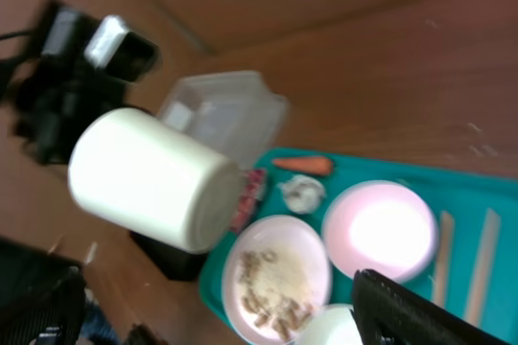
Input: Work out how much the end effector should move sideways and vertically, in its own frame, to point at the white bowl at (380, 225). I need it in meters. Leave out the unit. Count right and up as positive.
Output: [0.199, -0.151]
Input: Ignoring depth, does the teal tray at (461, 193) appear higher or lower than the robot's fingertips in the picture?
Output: higher
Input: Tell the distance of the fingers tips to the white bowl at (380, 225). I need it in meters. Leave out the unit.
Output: 0.355
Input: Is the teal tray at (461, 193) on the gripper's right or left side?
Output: right
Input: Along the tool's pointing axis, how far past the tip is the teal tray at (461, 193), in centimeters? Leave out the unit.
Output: 23.9
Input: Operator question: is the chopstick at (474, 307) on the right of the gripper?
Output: yes
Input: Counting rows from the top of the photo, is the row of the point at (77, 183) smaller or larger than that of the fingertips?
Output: smaller
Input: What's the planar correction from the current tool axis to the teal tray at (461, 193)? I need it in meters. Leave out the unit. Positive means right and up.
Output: [0.274, -0.097]
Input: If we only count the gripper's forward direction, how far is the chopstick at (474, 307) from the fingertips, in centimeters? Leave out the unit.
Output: 14.6
